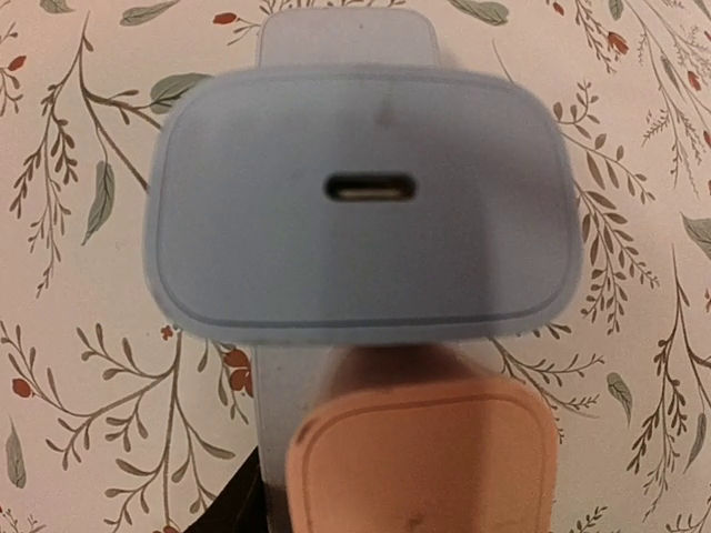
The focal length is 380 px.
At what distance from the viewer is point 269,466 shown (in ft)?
0.242

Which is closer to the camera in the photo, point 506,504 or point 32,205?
point 506,504

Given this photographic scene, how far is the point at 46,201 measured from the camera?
0.098 m

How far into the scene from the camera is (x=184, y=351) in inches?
3.88

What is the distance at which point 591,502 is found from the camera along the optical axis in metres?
0.102

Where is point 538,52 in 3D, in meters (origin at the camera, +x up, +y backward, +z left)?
(0.076, -0.111, -0.065)

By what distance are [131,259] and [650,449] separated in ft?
0.642

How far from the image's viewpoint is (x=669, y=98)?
0.115m

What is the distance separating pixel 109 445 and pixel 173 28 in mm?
142

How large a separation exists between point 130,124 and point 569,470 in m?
0.185

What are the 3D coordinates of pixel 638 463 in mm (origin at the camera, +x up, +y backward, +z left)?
(-77, -104, -108)

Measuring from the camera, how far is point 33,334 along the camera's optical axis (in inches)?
3.74

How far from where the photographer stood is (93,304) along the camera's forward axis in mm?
97

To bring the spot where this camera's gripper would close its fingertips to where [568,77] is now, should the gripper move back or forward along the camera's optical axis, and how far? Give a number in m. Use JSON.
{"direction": "forward", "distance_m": 0.018}

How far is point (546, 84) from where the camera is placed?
11.0 cm

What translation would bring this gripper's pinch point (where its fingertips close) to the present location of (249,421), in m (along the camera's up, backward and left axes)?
(0.008, -0.005, 0.032)

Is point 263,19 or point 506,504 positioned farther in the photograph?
point 263,19

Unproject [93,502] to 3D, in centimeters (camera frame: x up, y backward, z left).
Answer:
(-8.4, -9.2, 9.2)

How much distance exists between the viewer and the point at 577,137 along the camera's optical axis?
109mm

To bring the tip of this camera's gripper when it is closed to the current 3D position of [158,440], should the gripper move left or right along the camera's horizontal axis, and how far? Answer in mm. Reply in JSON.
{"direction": "left", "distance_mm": 62}

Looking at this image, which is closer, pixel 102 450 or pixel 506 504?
pixel 506 504

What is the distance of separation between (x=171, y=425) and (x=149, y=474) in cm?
2.1

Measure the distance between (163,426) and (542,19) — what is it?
0.634 feet

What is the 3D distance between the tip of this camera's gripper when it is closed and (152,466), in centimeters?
6.6

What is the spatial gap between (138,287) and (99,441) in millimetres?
55
